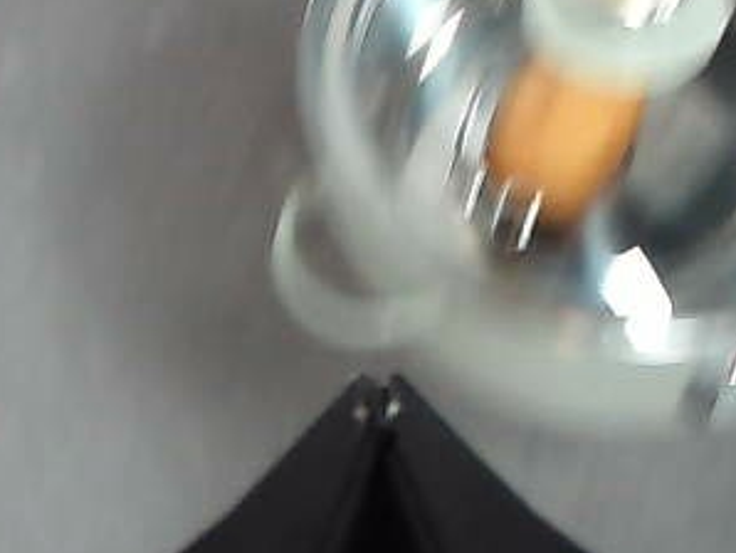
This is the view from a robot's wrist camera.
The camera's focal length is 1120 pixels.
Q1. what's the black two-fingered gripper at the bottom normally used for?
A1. Grasping and holding objects

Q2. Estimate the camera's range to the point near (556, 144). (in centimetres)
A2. 42.0

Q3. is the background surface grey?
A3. Yes, the background surface is grey.

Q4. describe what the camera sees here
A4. A blurry wrist view of black gripper fingers near a shiny, see-through rounded object with an orange patch in it, over a plain grey surface.

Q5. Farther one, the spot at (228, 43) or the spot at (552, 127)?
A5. spot at (228, 43)

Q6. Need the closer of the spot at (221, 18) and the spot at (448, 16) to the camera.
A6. spot at (448, 16)

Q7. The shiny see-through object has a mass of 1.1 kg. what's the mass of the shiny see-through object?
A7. Its mass is 1.1 kg.

